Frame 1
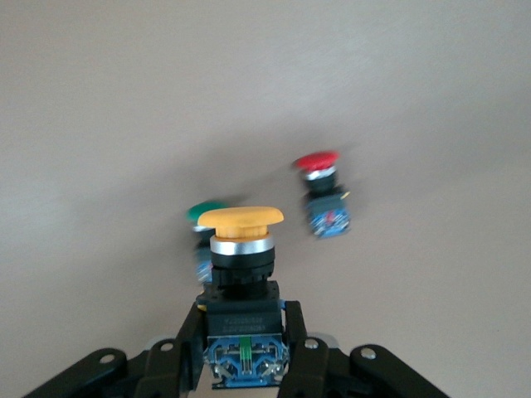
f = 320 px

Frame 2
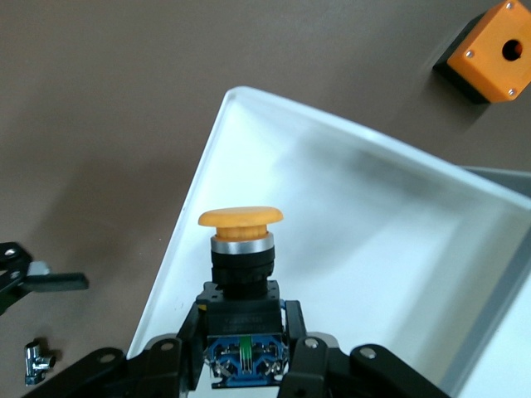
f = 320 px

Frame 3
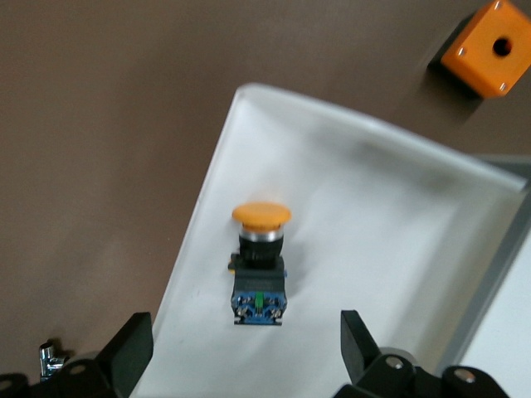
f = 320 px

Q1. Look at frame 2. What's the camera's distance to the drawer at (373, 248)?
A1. 29.3 cm

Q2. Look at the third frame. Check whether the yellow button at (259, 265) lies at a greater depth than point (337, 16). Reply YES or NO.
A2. NO

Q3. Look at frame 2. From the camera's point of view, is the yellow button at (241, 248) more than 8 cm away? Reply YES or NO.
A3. YES

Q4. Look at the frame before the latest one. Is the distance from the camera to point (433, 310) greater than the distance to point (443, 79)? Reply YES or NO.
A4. NO

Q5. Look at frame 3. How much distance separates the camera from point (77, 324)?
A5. 48.0 cm

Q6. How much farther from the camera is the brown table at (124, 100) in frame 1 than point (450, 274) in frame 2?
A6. 4.7 cm

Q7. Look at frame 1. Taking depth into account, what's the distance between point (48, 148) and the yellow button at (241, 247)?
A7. 29.2 cm

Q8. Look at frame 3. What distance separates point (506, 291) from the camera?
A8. 25.4 cm

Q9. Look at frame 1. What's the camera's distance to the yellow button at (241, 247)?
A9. 14.2 cm

